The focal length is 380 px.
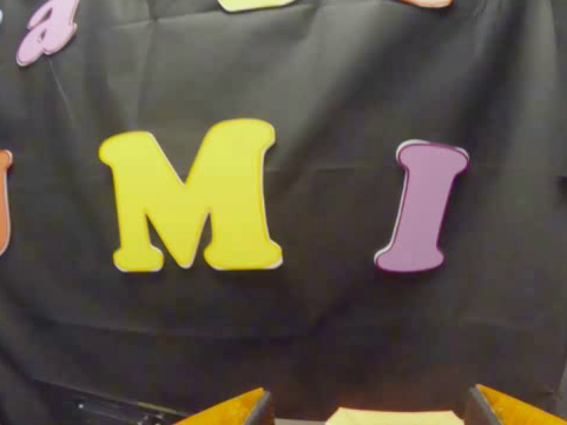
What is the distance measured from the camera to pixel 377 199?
688 millimetres

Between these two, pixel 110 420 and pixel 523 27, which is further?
pixel 523 27

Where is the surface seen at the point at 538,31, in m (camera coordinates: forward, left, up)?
(0.587, -0.503, 0.474)

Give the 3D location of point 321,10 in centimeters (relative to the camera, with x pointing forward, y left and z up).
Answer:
(66.3, -4.6, 47.2)

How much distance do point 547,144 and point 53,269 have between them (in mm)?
1142

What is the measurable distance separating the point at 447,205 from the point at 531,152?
0.701 feet

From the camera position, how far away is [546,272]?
24.52 inches

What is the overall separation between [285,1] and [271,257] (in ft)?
1.957

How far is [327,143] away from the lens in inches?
27.02

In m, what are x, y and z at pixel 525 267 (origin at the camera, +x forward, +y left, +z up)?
(0.640, -0.477, -0.122)

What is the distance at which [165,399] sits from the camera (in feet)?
2.664

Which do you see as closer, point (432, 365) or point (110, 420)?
point (110, 420)

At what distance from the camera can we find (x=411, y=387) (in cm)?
74.3

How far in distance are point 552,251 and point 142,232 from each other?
2.745ft

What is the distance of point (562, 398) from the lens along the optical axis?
587 millimetres

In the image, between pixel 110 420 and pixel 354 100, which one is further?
pixel 354 100

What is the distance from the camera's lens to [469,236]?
0.681 meters

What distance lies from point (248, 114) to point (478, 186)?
1.538 ft

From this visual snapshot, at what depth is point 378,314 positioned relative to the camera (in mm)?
731

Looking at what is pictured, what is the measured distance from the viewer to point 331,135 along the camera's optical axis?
2.245ft

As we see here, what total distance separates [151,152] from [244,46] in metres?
0.296
